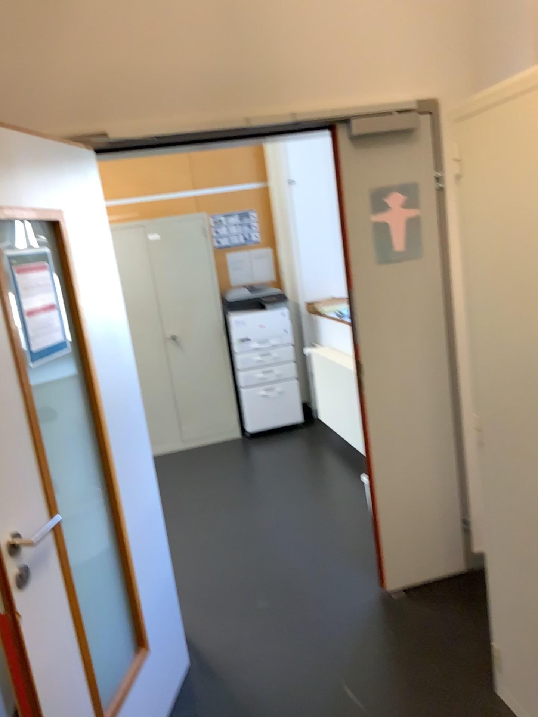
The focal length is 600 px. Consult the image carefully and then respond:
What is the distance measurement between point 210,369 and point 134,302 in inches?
32.4

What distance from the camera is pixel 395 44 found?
2322 mm

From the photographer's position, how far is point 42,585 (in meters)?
1.51

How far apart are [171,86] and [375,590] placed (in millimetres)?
2231

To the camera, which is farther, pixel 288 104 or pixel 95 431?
pixel 288 104

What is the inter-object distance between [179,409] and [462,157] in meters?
3.69

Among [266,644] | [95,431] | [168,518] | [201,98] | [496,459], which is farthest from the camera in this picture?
[168,518]

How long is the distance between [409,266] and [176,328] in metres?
2.74

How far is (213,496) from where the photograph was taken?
384 cm

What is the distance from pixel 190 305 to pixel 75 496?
321 centimetres

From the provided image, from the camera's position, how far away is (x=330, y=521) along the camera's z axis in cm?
332

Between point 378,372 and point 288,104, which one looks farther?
point 378,372

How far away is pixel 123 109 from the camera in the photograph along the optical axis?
6.88 ft

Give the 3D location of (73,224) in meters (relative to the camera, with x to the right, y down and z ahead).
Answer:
(-0.61, -0.39, 1.86)

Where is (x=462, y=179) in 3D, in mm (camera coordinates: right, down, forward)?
(536, -472, 1646)

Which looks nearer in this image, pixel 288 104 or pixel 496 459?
pixel 496 459

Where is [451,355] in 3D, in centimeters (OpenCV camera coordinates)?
(80, 2, 261)

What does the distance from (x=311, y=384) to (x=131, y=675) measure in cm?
289

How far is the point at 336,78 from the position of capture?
2285 mm

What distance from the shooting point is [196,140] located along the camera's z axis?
217 cm

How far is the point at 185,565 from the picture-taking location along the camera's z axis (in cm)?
307

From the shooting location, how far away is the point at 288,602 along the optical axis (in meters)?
2.63

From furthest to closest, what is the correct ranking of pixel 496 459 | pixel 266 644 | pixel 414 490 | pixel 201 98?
pixel 414 490, pixel 266 644, pixel 201 98, pixel 496 459
